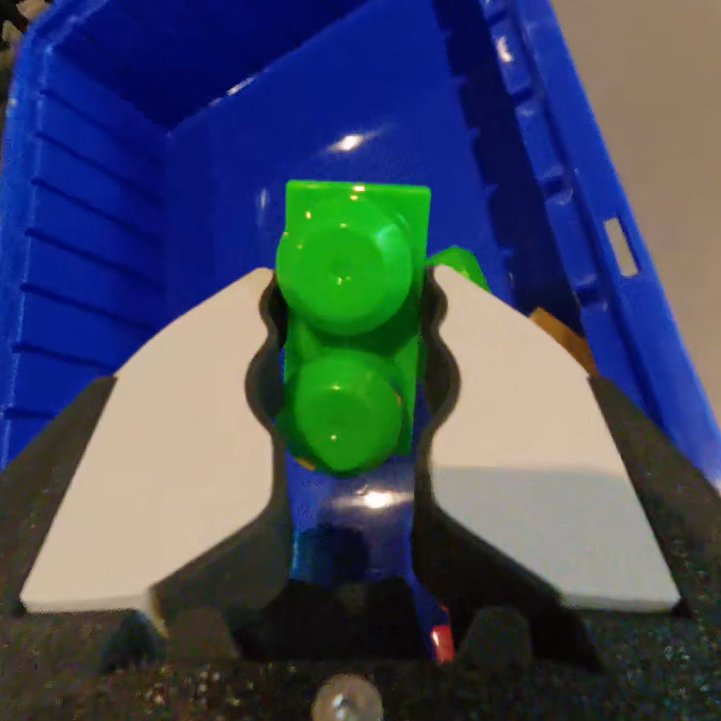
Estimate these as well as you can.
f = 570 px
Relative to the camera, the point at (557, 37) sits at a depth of 5.8 inches.
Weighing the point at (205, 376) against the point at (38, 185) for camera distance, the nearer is the point at (205, 376).
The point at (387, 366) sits 4.8 inches from the camera.
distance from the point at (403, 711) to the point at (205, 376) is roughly 2.3 inches
